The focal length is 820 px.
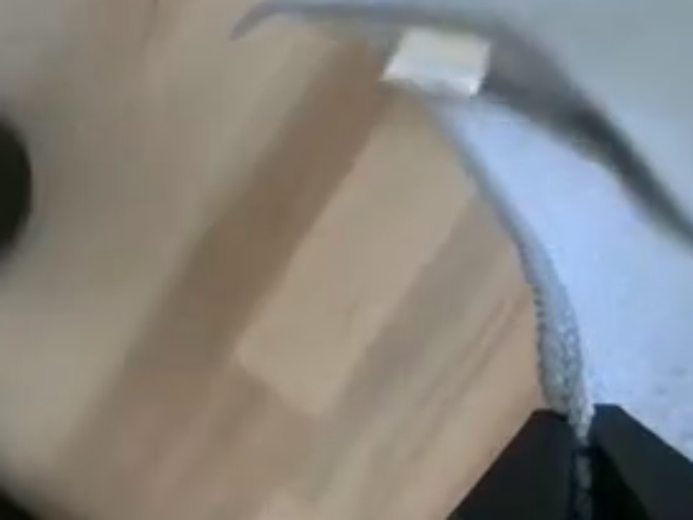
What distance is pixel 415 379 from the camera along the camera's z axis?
11.79 inches

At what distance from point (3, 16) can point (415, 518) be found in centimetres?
25.6

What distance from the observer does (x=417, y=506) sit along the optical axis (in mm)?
299

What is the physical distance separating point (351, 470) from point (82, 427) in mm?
113

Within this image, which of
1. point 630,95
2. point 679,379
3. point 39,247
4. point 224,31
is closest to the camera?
point 679,379

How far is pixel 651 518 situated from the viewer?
68 mm

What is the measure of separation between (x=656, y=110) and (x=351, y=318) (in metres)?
0.131

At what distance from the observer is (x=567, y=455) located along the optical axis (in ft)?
0.280

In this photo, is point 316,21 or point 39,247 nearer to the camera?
point 316,21

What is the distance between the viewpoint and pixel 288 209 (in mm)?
317

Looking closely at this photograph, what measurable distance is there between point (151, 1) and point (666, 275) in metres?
0.221

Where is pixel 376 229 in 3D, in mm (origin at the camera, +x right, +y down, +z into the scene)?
(12, -11, 305)

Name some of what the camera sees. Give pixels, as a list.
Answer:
- small white tag (435,67)

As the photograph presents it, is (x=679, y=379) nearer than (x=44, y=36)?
Yes

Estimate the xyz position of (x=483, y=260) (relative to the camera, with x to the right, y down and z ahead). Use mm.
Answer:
(49, 0, 291)

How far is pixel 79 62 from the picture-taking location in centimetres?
34.8

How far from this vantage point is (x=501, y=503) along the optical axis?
0.074 metres

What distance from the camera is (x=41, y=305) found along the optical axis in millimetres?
354
